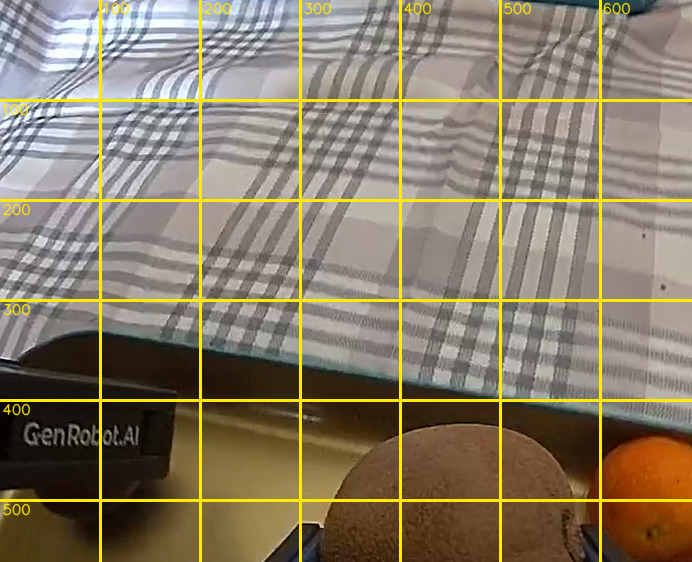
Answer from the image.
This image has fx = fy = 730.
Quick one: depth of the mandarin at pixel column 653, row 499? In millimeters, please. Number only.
181
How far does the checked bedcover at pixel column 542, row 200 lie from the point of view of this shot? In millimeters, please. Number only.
287
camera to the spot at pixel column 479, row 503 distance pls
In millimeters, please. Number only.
112
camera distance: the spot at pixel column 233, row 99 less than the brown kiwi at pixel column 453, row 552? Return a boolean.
false
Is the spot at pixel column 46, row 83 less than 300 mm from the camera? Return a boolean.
false
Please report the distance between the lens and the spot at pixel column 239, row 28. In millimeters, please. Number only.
420
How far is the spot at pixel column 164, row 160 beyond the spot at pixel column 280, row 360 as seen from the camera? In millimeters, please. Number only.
114
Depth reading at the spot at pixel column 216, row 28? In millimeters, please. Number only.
426
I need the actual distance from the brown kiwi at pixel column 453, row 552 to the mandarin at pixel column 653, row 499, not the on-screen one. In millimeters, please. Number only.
100
